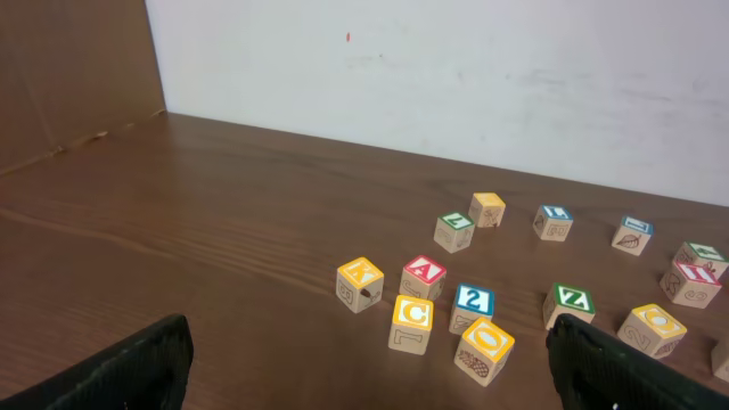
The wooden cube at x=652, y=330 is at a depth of 28.7 cm.
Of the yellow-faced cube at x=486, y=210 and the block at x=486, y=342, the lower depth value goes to the block.
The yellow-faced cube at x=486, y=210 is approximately 4.0 cm in width.
